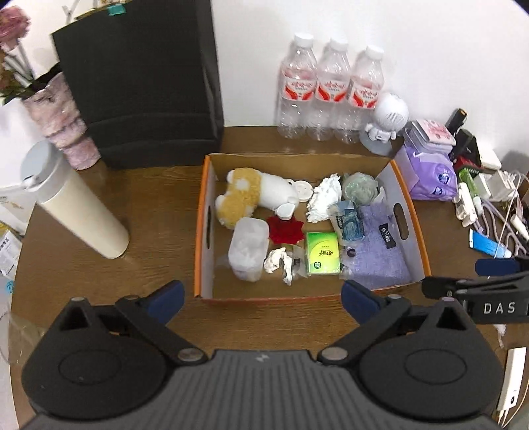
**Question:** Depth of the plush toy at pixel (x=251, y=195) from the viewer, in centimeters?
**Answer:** 37.3 centimeters.

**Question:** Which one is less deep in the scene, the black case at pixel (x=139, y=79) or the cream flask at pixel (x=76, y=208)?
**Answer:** The cream flask.

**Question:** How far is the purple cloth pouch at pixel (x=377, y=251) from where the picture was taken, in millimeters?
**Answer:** 349 millimeters.

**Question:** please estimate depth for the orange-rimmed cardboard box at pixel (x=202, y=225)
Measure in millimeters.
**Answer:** 324 millimeters.

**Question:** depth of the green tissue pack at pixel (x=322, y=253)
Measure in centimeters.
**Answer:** 35.8 centimeters.

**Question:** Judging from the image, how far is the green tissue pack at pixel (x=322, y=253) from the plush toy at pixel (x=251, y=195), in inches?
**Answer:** 5.4 inches.

